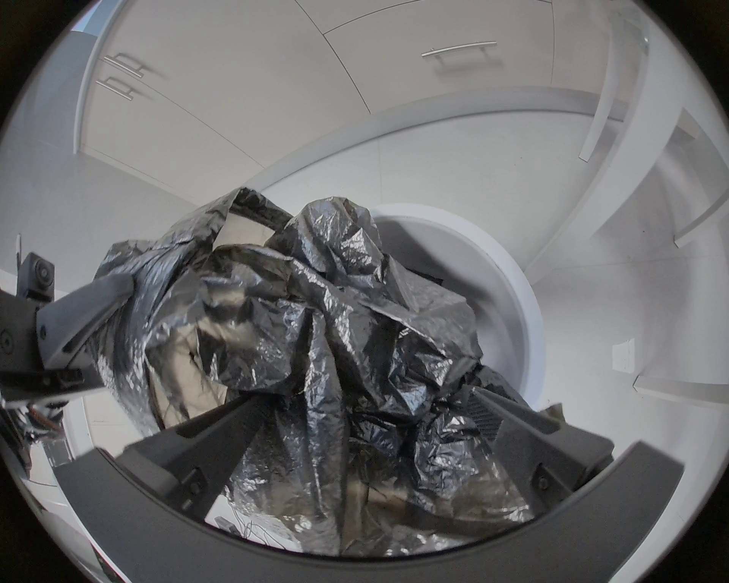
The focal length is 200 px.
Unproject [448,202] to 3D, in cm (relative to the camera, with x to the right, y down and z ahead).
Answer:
(17.4, -18.7, 37.0)

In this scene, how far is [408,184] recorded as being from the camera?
41.9 centimetres

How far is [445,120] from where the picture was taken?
1.324 feet

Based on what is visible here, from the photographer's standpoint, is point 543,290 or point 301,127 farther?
point 301,127

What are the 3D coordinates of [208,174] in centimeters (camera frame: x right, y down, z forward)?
(-51.8, -39.4, 48.9)

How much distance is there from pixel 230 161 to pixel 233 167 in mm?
22

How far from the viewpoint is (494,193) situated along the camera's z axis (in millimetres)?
328

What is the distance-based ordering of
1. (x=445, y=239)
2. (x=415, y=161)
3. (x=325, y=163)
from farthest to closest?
(x=325, y=163) → (x=415, y=161) → (x=445, y=239)

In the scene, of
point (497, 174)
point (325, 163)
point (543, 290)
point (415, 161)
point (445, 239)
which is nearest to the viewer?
point (445, 239)

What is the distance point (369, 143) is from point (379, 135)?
38 millimetres

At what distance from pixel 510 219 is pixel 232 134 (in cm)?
68.8

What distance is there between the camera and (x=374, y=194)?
45.5 cm

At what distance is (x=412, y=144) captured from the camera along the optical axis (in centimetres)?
43.5

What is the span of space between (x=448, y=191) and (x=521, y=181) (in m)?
0.16

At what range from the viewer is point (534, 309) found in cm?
9.5

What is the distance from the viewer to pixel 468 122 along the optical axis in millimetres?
376

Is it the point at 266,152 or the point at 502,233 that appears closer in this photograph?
the point at 502,233

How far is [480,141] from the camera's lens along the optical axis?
35.6 cm

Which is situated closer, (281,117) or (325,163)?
(281,117)

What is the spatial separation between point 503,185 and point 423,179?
0.18 m

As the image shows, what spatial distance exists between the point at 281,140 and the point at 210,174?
11.88 inches

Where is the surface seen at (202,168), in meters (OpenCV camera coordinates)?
(-0.521, -0.402, 0.458)

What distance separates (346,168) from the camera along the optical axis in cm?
51.8
